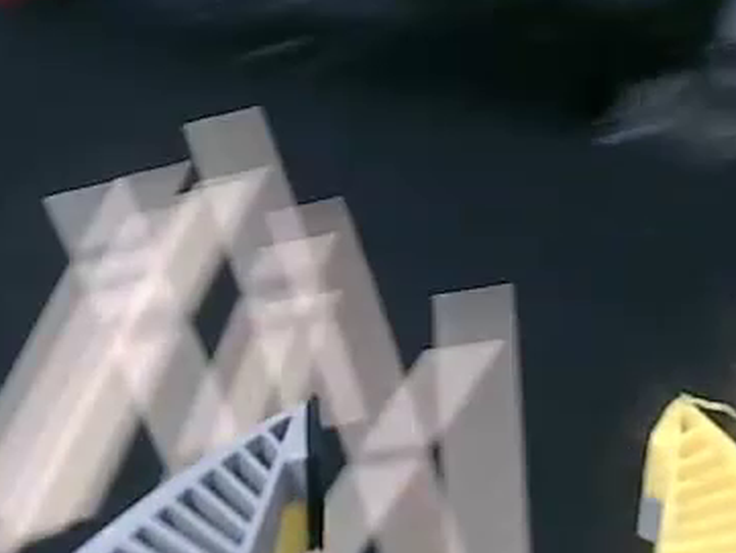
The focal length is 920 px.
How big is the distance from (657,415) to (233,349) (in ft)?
0.565

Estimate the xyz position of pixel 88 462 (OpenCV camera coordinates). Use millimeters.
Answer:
(-100, 66, 335)

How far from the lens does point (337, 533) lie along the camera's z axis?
0.329 m

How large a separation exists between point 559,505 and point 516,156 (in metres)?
0.183

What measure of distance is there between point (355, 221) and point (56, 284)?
5.17 inches

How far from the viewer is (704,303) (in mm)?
414

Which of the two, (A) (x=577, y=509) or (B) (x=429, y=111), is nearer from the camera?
(A) (x=577, y=509)

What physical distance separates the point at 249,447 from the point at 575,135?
15.14 inches

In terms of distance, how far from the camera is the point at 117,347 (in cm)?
36.6

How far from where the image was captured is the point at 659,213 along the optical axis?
44.6 cm

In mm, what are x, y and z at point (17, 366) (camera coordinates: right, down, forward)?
(-134, 34, 358)

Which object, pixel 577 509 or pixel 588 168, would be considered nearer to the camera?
pixel 577 509

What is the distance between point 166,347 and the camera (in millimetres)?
368

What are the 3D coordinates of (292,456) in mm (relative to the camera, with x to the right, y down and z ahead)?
(-9, 22, 116)

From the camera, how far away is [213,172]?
43.0 centimetres

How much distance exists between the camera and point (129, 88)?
0.457 m

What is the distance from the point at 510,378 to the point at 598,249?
0.288 feet

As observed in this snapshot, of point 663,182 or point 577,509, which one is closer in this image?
point 577,509

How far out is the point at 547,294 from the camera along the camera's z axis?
16.00 inches

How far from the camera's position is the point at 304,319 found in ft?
1.256

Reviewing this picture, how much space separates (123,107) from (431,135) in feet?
0.496
